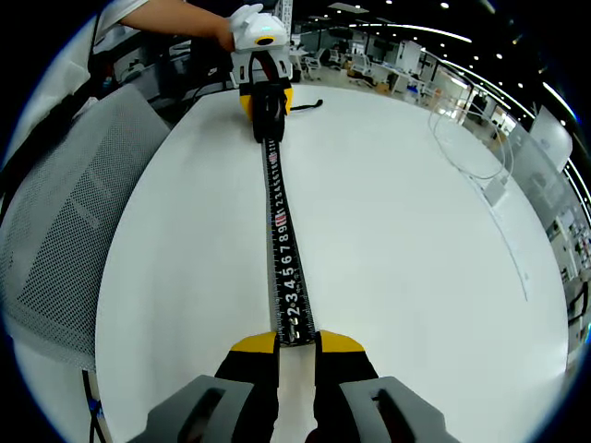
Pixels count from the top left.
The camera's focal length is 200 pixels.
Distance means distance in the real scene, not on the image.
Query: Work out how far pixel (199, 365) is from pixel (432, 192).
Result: 32.8 cm
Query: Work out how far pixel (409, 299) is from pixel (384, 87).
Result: 445.8 cm
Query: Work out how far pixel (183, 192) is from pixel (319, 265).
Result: 17.1 cm
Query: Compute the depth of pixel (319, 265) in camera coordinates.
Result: 15.8 cm
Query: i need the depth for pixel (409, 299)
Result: 14.4 cm
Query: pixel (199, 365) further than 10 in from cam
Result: no
